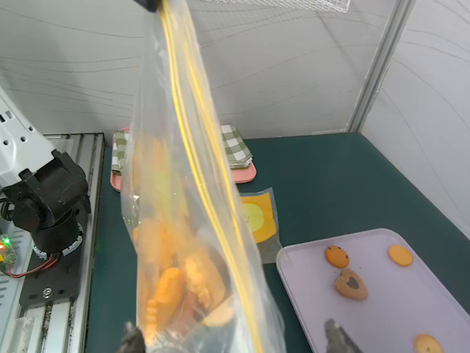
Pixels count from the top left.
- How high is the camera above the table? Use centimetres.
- 40.6 cm.
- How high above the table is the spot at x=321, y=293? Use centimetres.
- 0.0 cm.
